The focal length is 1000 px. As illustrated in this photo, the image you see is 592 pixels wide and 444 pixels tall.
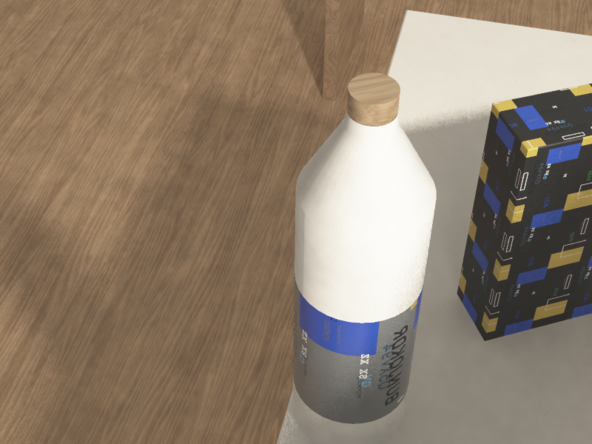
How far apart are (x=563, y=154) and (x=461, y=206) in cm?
25.3

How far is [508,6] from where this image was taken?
9.520ft

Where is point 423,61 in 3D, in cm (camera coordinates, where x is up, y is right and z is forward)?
(17.9, 14.3, 112.0)

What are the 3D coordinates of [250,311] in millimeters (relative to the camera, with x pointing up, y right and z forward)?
(-186, -94, 2070)

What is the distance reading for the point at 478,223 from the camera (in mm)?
797

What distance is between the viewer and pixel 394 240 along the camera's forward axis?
0.600 meters

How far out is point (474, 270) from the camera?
824mm

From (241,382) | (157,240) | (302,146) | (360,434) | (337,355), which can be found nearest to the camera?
(337,355)

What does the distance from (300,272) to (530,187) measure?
186mm

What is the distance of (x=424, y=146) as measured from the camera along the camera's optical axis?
1016 mm

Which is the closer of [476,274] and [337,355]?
[337,355]

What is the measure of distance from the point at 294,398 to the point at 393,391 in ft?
0.279

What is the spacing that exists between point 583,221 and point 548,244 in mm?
31

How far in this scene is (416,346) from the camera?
0.833m

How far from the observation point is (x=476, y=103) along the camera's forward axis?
1067 mm

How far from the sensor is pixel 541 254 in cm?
77.8

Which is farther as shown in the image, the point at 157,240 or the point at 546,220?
the point at 157,240
